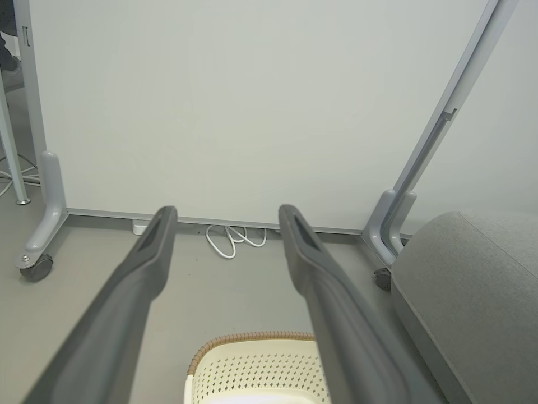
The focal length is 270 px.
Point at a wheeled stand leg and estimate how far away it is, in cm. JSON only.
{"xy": [33, 261], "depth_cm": 59.4}
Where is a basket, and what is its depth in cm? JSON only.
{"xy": [255, 368], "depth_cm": 47.4}
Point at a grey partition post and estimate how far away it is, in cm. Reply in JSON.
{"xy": [382, 232], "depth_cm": 91.8}
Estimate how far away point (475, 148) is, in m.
0.78
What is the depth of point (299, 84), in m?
0.64
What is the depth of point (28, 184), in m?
0.93
